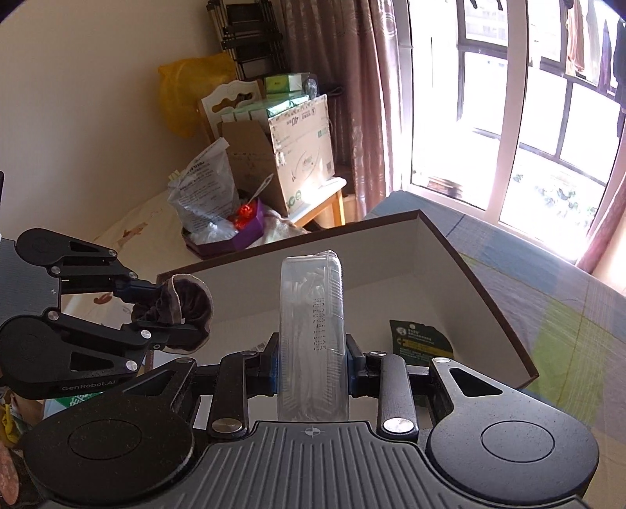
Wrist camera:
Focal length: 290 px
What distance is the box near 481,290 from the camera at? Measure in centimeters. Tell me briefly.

Relative to the camera, the box near 481,290 sits at a depth of 25.8 cm.

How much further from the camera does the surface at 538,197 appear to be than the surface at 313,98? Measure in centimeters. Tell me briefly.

The front-to-back separation from the surface at 313,98 back to the surface at 538,197 is 59.1 cm.

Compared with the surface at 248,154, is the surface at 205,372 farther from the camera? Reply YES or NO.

NO

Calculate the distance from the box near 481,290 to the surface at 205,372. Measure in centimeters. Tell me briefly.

The box near 481,290 and the surface at 205,372 are 26.5 cm apart.

